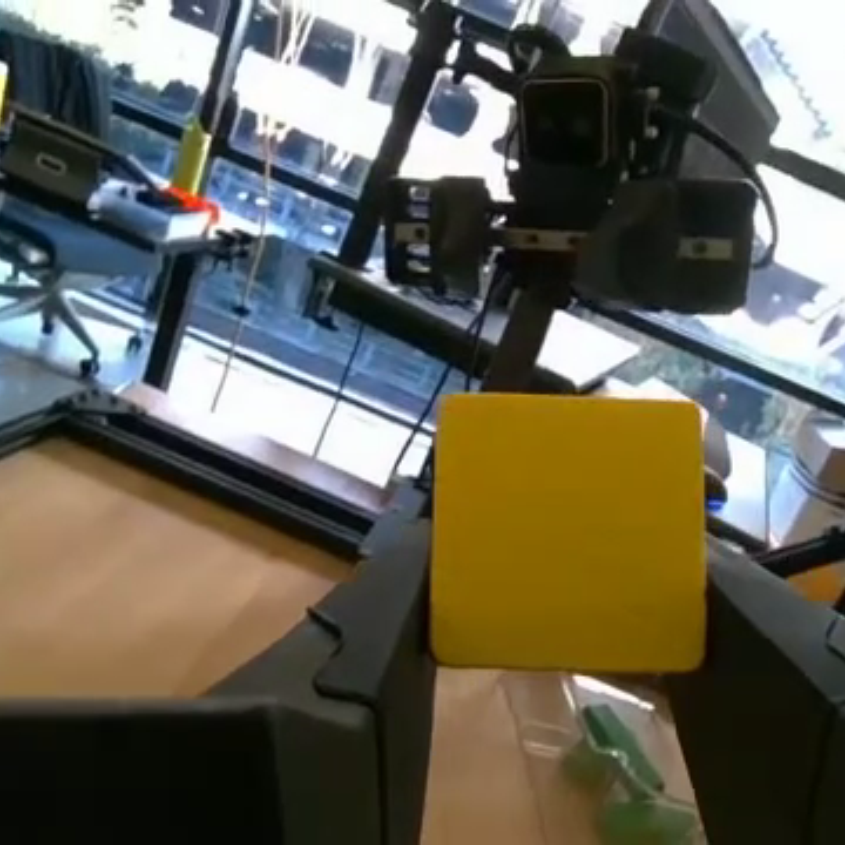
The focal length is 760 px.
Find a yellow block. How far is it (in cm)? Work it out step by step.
Location: (566, 531)
Opposite edges: (566, 672), (572, 395)
Size in pixels = √((572 − 566)² + (672 − 395)²) = 277 px
Real size ≈ 3.3 cm
Depth = focal length × real size ÷ size in pixels = 760 × 3.3 ÷ 277 = 9.1 cm
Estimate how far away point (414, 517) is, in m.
0.75
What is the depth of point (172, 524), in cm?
63.6
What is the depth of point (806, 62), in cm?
296.7
